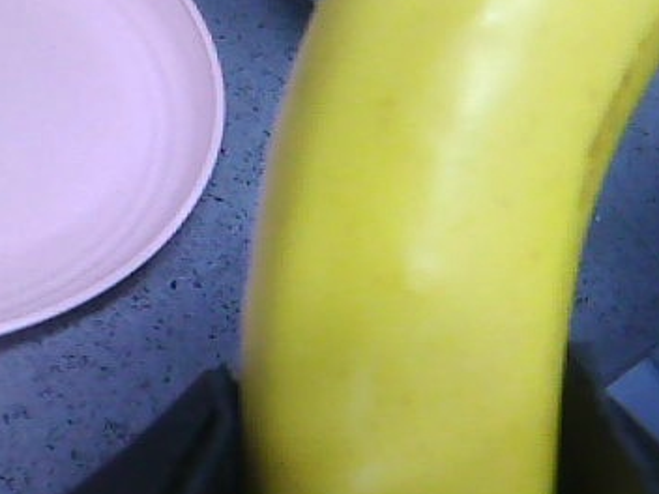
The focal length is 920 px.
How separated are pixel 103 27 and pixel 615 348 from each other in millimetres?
234

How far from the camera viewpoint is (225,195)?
1.122ft

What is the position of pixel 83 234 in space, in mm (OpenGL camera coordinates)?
(-81, 4, -313)

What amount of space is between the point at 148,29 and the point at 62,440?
159mm

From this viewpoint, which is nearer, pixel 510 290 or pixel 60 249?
pixel 510 290

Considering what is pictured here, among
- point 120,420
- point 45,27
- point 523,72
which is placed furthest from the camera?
point 45,27

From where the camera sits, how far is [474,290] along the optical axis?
9.7cm

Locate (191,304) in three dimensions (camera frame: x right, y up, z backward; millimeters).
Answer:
(-46, -19, -316)

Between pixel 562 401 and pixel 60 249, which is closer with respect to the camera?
pixel 562 401

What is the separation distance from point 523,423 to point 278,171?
4.0 cm

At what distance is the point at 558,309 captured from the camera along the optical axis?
10.4 cm

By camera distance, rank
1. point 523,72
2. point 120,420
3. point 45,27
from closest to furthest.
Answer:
point 523,72, point 120,420, point 45,27

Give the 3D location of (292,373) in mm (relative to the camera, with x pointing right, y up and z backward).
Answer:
(-4, -14, -101)

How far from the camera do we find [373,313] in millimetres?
97

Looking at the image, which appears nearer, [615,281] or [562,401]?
[562,401]

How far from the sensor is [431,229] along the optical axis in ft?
0.316

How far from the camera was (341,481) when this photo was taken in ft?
0.324

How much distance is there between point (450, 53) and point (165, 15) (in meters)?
0.279

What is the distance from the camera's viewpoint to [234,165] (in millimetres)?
350

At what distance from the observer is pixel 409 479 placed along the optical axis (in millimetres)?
97

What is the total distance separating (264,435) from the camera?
10.4cm
